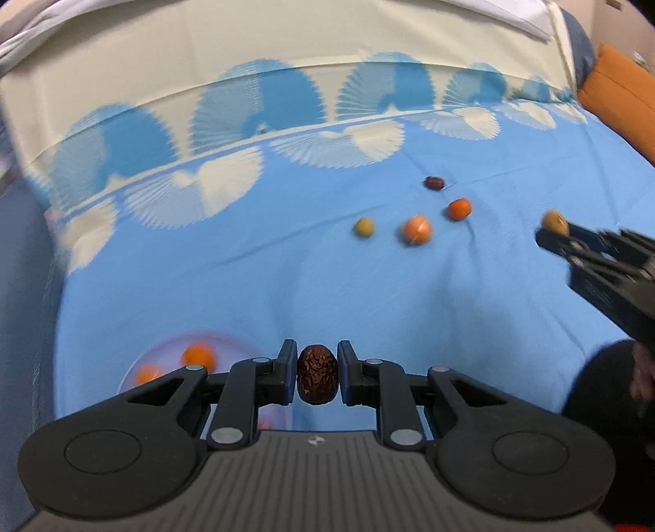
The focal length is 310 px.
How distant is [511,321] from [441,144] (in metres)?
0.392

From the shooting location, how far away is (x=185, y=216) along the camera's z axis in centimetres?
46.2

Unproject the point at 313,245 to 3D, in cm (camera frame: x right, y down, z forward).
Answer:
(-0.8, -3.6, 40.3)

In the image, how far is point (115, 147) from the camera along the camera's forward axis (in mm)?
425

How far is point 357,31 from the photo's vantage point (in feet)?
1.542

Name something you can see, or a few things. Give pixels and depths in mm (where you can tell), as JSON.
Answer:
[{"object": "pale plate", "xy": [164, 348], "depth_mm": 303}, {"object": "small orange fruit", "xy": [459, 209], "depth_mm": 402}, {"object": "orange cushion", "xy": [622, 94]}, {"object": "blue bedsheet", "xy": [287, 262], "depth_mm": 390}, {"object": "wrinkled dark-red date", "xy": [317, 379], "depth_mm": 119}]

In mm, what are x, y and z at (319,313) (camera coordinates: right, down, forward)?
(0, 46, 340)

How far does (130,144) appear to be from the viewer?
1.437 ft

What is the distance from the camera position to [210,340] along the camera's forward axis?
1.006 feet

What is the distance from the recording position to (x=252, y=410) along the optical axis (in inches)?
2.77

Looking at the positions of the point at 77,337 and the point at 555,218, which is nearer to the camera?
the point at 555,218

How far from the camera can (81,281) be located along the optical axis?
394 mm

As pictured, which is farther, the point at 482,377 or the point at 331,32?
the point at 331,32

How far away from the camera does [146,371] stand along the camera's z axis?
0.900 ft

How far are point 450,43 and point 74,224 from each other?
36.46 inches

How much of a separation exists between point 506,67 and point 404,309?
82.5 centimetres

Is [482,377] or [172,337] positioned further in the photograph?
[172,337]

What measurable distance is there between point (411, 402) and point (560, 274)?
16.52 inches
